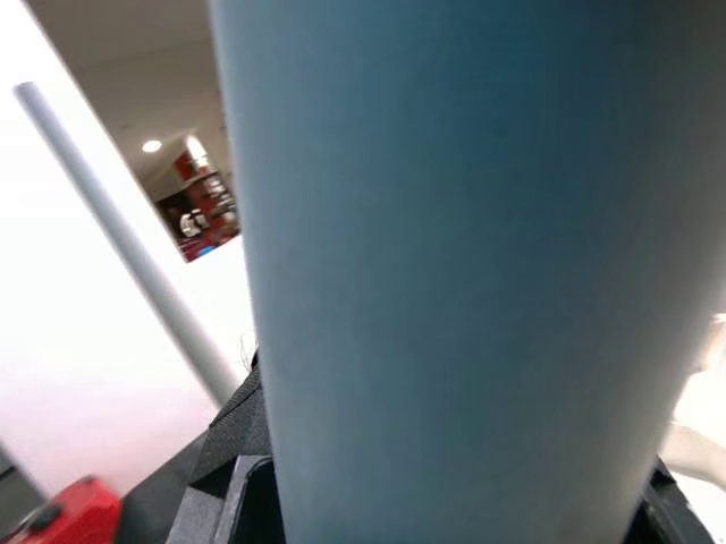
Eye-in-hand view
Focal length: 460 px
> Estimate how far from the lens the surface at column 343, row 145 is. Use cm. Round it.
It's 4 centimetres away.
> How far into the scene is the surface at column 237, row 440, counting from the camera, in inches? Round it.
Looks like 3 inches.
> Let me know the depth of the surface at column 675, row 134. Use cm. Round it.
It's 4 centimetres away.
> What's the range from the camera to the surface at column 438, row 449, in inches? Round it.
Roughly 2 inches.
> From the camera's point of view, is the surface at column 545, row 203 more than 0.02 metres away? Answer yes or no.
yes
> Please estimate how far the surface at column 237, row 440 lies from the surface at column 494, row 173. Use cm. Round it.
I'd say 5 centimetres.
